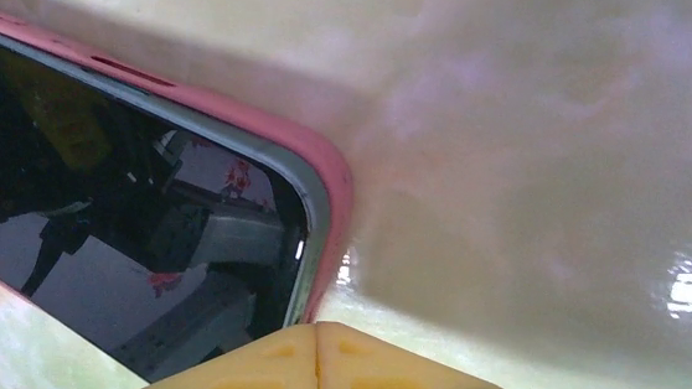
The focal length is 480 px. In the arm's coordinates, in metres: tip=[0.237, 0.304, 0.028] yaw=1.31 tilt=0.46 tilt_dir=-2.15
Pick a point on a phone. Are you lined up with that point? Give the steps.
Phone: pixel (119, 219)
Spot straight below the gripper: (346, 304)
Offset right in the picture ≈ -0.049 m
Offset up in the picture ≈ 0.018 m
Picture right, in the arm's axes = (cos(yaw), sin(yaw)) = (cos(1.31), sin(1.31)) = (0.258, 0.966)
Picture up, in the arm's axes = (-sin(yaw), cos(yaw)) = (-0.966, 0.258)
Move = offset right × picture right + offset up × picture up = -0.049 × (0.258, 0.966) + 0.018 × (-0.966, 0.258) = (-0.030, -0.043) m
New position = tip + move = (0.237, 0.304) + (-0.030, -0.043) = (0.207, 0.261) m
Length of the move = √((-0.030)² + (-0.043)²) = 0.052 m
Lined up (within 0.02 m)? 0.052 ≥ 0.02, so no
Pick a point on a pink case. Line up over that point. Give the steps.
Pink case: pixel (336, 195)
Spot straight below the gripper: (346, 304)
Offset right in the picture ≈ 0.000 m
Offset up in the picture ≈ 0.027 m
Picture right, in the arm's axes = (cos(yaw), sin(yaw)) = (cos(1.31), sin(1.31)) = (0.258, 0.966)
Picture up, in the arm's axes = (-sin(yaw), cos(yaw)) = (-0.966, 0.258)
Move = offset right × picture right + offset up × picture up = 0.000 × (0.258, 0.966) + 0.027 × (-0.966, 0.258) = (-0.026, 0.007) m
New position = tip + move = (0.237, 0.304) + (-0.026, 0.007) = (0.211, 0.311) m
Length of the move = √((-0.026)² + 0.007²) = 0.027 m
Already lined up (within 0.02 m)? 0.027 ≥ 0.02, so no
